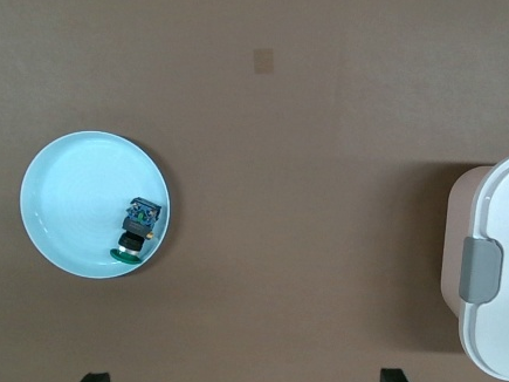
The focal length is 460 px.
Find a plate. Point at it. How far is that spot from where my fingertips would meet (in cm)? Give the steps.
Where the fingertips would meet: at (248, 378), depth ≈ 16.4 cm
Plate: at (80, 184), depth ≈ 57.3 cm
Ahead = object depth − fingertip depth = 57.3 − 16.4 = 40.9 cm
Right of the fingertips ≈ -24.0 cm
Down from the fingertips ≈ -9.0 cm
Total distance = √(ahead² + right² + down²) = √(40.9² + (-24.0)² + (-9.0)²) = 48.3 cm
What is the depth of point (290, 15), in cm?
55.1
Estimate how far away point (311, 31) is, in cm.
55.4
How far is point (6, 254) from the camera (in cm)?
58.8
